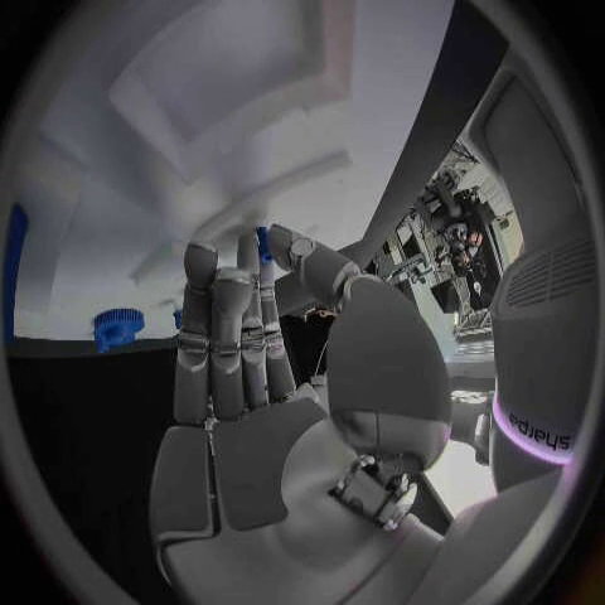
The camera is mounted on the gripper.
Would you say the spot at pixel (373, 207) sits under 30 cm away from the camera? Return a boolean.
true
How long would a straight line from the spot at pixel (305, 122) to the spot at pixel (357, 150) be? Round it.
Roughly 4 cm in a straight line.
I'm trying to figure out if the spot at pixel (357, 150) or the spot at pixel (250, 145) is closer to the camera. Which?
The spot at pixel (250, 145) sits closer.
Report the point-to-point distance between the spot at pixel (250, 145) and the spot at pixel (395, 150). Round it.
Just about 10 cm.
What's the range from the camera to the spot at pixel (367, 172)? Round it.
Approximately 11 cm.
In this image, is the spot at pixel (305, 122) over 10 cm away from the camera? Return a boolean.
false
